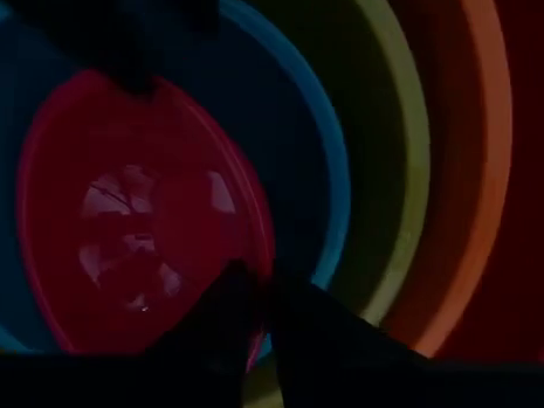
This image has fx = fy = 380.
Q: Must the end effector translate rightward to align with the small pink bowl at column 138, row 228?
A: No.
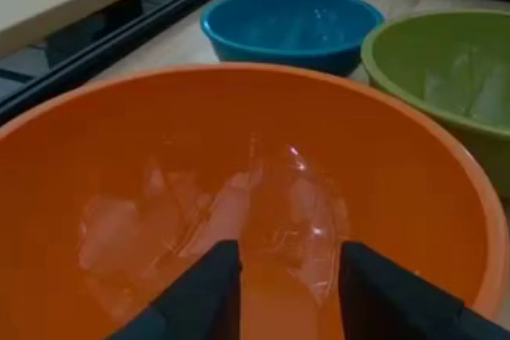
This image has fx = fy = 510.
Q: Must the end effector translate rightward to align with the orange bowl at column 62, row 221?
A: No.
